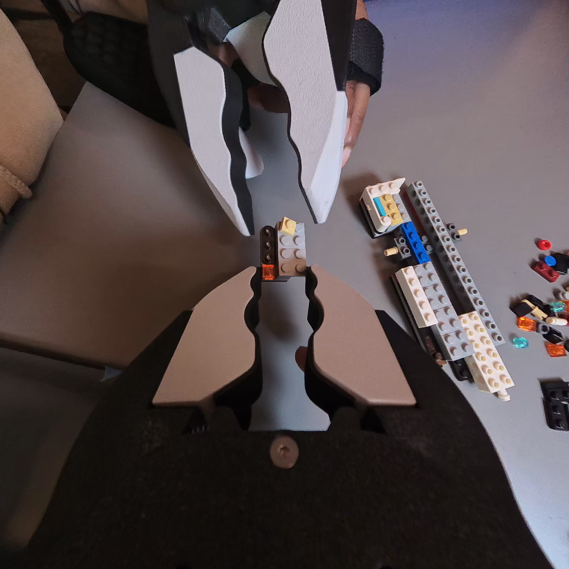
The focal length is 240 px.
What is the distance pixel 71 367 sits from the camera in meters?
0.152

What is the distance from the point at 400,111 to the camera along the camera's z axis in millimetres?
222

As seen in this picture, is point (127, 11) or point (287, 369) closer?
point (287, 369)

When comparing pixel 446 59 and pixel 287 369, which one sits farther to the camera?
pixel 446 59

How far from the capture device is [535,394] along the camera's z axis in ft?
0.517

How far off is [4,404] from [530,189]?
405 mm

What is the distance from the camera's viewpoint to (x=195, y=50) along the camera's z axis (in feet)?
0.373

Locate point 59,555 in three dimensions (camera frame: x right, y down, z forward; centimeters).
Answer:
(-3.6, 4.3, 3.8)

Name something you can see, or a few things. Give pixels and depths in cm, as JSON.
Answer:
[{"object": "long main build", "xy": [437, 292], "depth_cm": 15.9}, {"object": "grey table", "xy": [461, 123], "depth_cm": 21.8}, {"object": "black plate", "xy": [557, 406], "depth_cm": 15.2}]

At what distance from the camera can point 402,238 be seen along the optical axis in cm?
17.1

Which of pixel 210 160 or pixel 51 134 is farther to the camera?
pixel 51 134

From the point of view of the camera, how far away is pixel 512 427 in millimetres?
153

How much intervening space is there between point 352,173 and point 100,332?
0.753 feet

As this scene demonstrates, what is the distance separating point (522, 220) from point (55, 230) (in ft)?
1.217

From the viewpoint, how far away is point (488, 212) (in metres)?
0.194

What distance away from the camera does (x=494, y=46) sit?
0.244 metres

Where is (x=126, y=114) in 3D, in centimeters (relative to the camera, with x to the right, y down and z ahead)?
(-14.5, -15.5, 21.9)

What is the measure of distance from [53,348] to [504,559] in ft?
0.757
